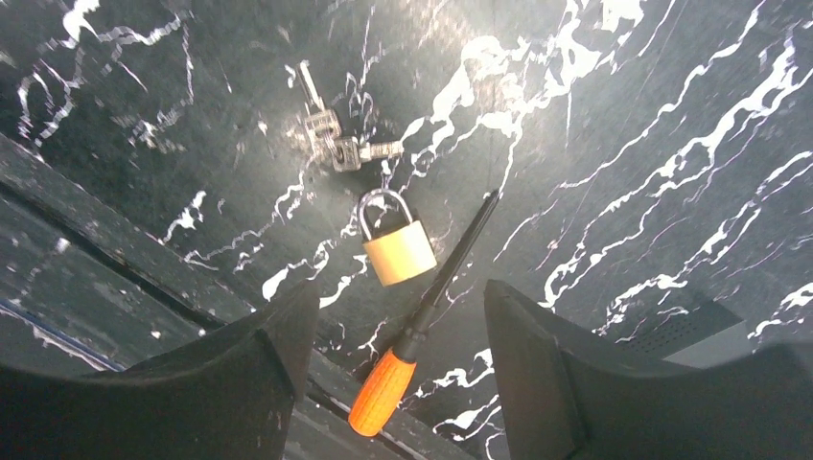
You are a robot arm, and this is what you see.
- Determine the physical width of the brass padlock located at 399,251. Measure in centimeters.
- Edge to edge, the brass padlock located at 399,251 spans 3.6 cm.
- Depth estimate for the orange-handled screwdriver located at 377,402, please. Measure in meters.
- The camera is separated from the orange-handled screwdriver located at 377,402 by 0.274 m.
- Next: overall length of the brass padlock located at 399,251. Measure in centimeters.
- The overall length of the brass padlock located at 399,251 works out to 5.6 cm.
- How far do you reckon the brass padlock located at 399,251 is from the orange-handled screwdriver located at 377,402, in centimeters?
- From the brass padlock located at 399,251 to the orange-handled screwdriver located at 377,402 it is 10.6 cm.
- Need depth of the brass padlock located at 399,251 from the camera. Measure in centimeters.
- The camera is separated from the brass padlock located at 399,251 by 24.6 cm.
